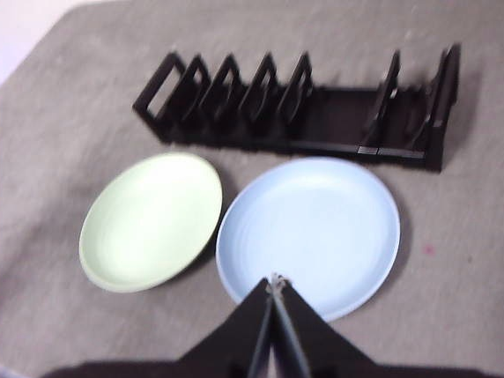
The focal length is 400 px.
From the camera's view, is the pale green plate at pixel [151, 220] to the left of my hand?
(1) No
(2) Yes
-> (2) Yes
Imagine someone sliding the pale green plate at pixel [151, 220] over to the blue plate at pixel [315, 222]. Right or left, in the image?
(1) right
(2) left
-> (1) right
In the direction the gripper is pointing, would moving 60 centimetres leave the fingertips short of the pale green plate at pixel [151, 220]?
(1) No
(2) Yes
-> (1) No
